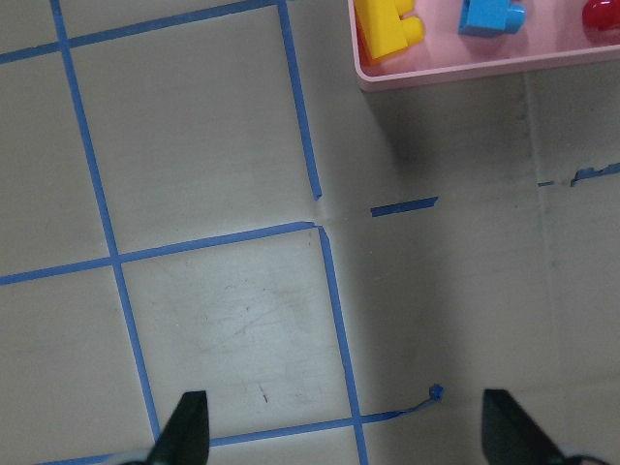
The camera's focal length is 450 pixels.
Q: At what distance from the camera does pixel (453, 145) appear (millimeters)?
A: Pixel (453, 145) sits about 482 millimeters away.
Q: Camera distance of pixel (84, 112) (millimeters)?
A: I'd say 494 millimeters.
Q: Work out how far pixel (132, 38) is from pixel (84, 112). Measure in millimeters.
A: 96 millimeters
